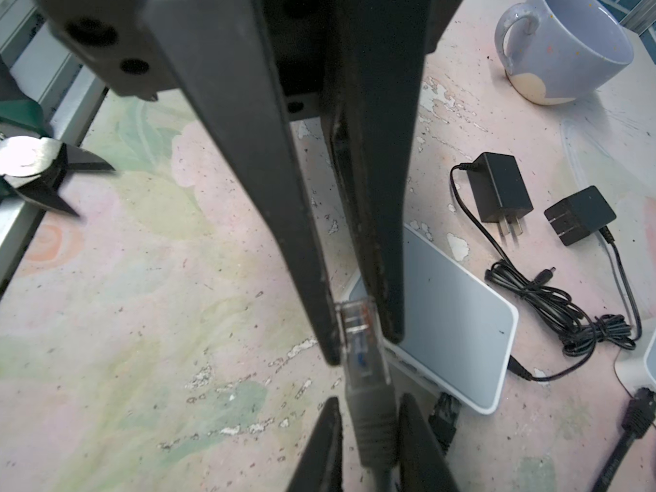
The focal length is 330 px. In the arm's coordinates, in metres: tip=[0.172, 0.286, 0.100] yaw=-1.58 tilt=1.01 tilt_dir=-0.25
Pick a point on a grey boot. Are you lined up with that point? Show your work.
Grey boot: pixel (371, 423)
Where the gripper would land if it went straight down: (361, 411)
Error right in the picture ~ 0.000 m
Error up in the picture ~ -0.003 m
Picture right, in the arm's axes = (cos(yaw), sin(yaw)) = (cos(-1.58), sin(-1.58)) = (-0.009, -1.000)
Picture up, in the arm's axes = (-sin(yaw), cos(yaw)) = (1.000, -0.009)
Move = error right * picture right + error up * picture up = 0.000 * (-0.009, -1.000) + (-0.003) * (1.000, -0.009) = (-0.003, 0.000) m
Target = tip + move = (0.172, 0.286) + (-0.003, 0.000) = (0.169, 0.286) m
Length of the move = sqrt((-0.003)**2 + 0.000**2) = 0.003 m
Lined up (within 0.02 m)? 0.003 < 0.02, so yes
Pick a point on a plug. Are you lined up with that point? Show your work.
Plug: pixel (358, 330)
Where the gripper would land if it went straight down: (361, 411)
Error right in the picture ~ -0.007 m
Error up in the picture ~ 0.018 m
Picture right, in the arm's axes = (cos(yaw), sin(yaw)) = (cos(-1.58), sin(-1.58)) = (-0.009, -1.000)
Picture up, in the arm's axes = (-sin(yaw), cos(yaw)) = (1.000, -0.009)
Move = error right * picture right + error up * picture up = -0.007 * (-0.009, -1.000) + 0.018 * (1.000, -0.009) = (0.018, 0.007) m
Target = tip + move = (0.172, 0.286) + (0.018, 0.007) = (0.190, 0.293) m
Length of the move = sqrt(0.018**2 + 0.007**2) = 0.019 m
Lined up (within 0.02 m)? 0.019 < 0.02, so yes
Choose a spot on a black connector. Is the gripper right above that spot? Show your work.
Black connector: pixel (443, 411)
Where the gripper would land if it went straight down: (361, 411)
Error right in the picture ~ 0.076 m
Error up in the picture ~ 0.001 m
Picture right, in the arm's axes = (cos(yaw), sin(yaw)) = (cos(-1.58), sin(-1.58)) = (-0.009, -1.000)
Picture up, in the arm's axes = (-sin(yaw), cos(yaw)) = (1.000, -0.009)
Move = error right * picture right + error up * picture up = 0.076 * (-0.009, -1.000) + 0.001 * (1.000, -0.009) = (0.000, -0.076) m
Target = tip + move = (0.172, 0.286) + (0.000, -0.076) = (0.172, 0.210) m
Length of the move = sqrt(0.000**2 + (-0.076)**2) = 0.076 m
Lined up (within 0.02 m)? 0.076 >= 0.02, so no
